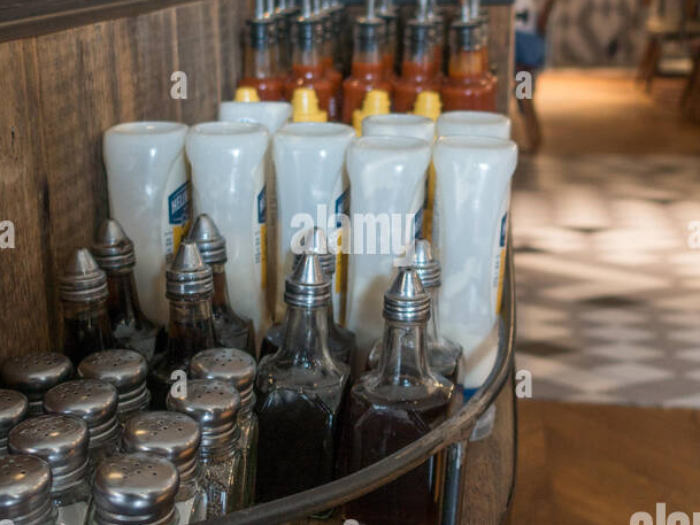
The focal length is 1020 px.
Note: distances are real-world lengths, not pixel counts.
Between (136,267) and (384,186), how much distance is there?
28 cm

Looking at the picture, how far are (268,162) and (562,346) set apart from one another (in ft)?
7.51

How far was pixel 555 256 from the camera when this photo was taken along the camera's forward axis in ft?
14.0

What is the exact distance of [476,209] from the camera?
101cm

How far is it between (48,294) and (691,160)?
571 cm

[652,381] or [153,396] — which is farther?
[652,381]

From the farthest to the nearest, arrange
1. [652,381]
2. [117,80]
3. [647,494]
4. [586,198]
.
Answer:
[586,198], [652,381], [647,494], [117,80]

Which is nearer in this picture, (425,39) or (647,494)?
(425,39)

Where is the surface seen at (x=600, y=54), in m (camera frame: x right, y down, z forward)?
(2.70, -2.24, 11.11)

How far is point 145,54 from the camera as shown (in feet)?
4.33

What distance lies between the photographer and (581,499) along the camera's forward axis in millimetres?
2329

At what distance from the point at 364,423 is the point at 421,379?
63 mm

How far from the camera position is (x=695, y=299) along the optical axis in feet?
12.2

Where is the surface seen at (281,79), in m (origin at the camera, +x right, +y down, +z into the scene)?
(-0.11, -0.28, 1.59)

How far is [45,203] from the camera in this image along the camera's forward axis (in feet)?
3.42

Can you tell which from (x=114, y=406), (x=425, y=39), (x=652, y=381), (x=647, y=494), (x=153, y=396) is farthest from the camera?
(x=652, y=381)

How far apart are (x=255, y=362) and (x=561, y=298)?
2.99 meters

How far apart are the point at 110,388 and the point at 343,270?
0.33 m

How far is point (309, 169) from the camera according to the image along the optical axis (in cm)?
105

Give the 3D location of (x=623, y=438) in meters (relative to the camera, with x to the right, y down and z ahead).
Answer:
(0.71, 0.45, 2.63)

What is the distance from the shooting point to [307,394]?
2.97ft

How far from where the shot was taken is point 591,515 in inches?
89.0
